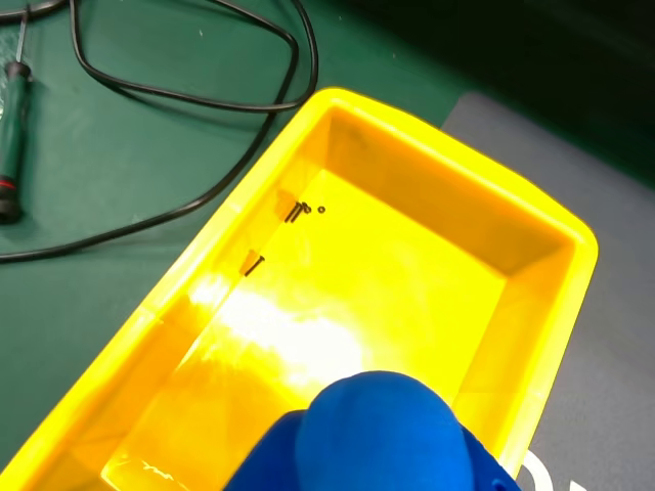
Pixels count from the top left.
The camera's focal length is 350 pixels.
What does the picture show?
A yellow plastic bin holding a few small dark screws sits on a green surface, with a black cable and a screwdriver beside it and a blue gripper in front.

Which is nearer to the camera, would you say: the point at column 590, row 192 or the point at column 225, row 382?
The point at column 225, row 382

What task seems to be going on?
The gripper seems to be picking up or placing small screws in a bin.

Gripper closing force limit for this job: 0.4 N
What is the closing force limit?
0.4 N

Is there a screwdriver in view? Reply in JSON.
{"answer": "yes"}

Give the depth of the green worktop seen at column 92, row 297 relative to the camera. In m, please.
Roughly 0.188 meters

